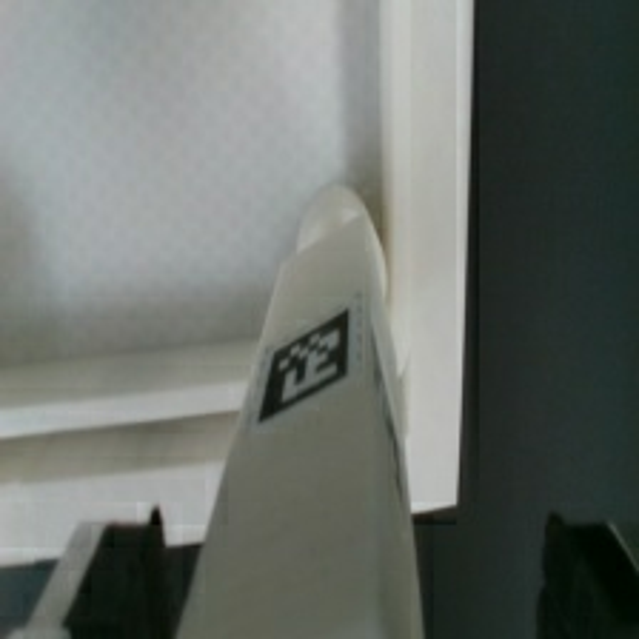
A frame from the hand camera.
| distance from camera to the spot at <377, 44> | 17.4 centimeters |
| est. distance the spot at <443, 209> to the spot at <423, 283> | 1.7 centimeters |
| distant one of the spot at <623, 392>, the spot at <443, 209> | the spot at <623, 392> |
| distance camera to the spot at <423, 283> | 16.9 centimeters |
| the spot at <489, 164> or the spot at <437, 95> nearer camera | the spot at <437, 95> |
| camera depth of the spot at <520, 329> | 20.5 centimeters |
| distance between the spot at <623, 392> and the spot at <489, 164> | 9.5 centimeters |
